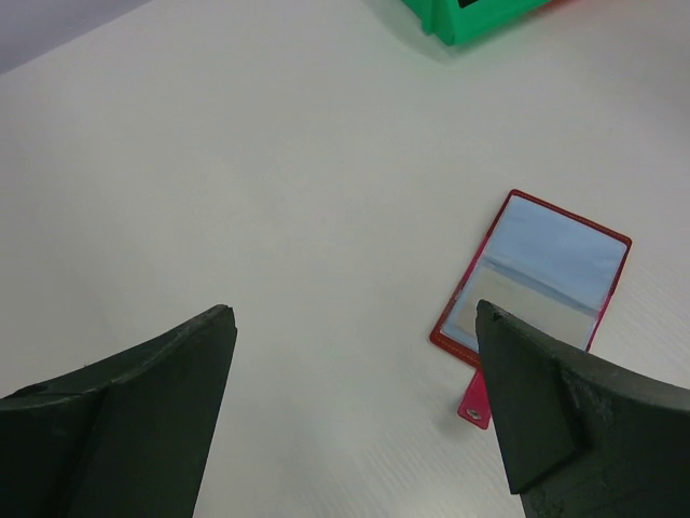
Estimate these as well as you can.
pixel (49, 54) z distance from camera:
504 millimeters
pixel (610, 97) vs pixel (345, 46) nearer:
pixel (610, 97)
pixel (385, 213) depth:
369 millimeters
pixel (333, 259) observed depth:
355 millimeters
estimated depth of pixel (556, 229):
340 millimeters
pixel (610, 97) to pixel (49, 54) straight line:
632 millimeters
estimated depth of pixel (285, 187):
390 millimeters
